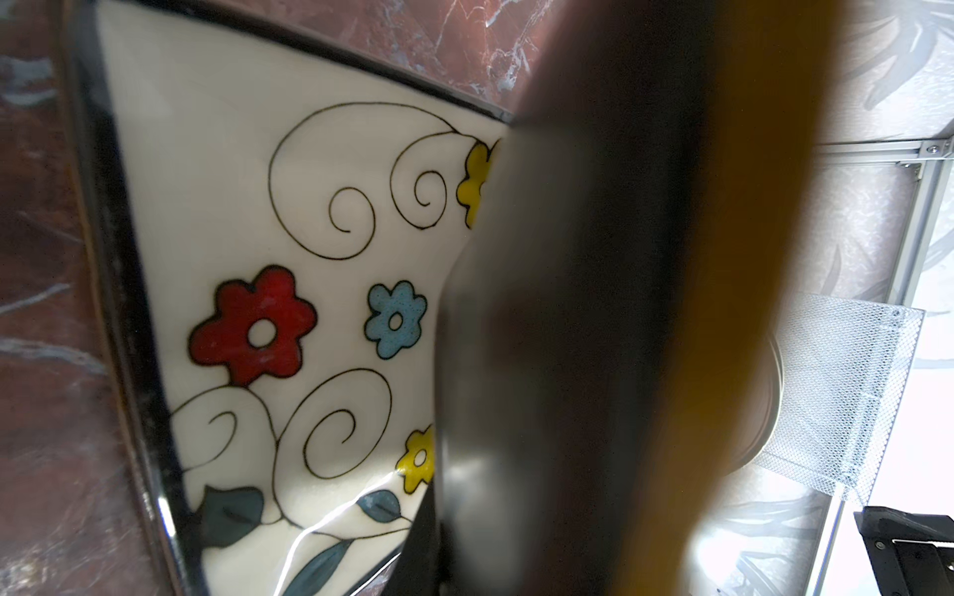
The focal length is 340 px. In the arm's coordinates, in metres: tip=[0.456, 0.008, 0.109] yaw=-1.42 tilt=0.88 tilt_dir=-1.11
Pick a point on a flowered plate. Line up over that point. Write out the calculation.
Flowered plate: at (283, 170)
Where the gripper would land: (339, 399)
Gap right in the image ≈ -0.015 m
Gap up in the image ≈ 0.084 m
Image right, in the arm's axes = (cos(yaw), sin(yaw)) = (cos(-1.42), sin(-1.42)) = (0.150, -0.989)
Image up, in the arm's axes = (-sin(yaw), cos(yaw)) = (0.989, 0.150)
Move = gap right · image right + gap up · image up = -0.015 · (0.150, -0.989) + 0.084 · (0.989, 0.150) = (0.081, 0.027) m
Goal = tip + move = (0.456, 0.008) + (0.081, 0.027) = (0.537, 0.035) m
Length of the move = √(0.081² + 0.027²) = 0.085 m
Lined up before the move (within 0.02 m)? 0.085 ≥ 0.02, so no
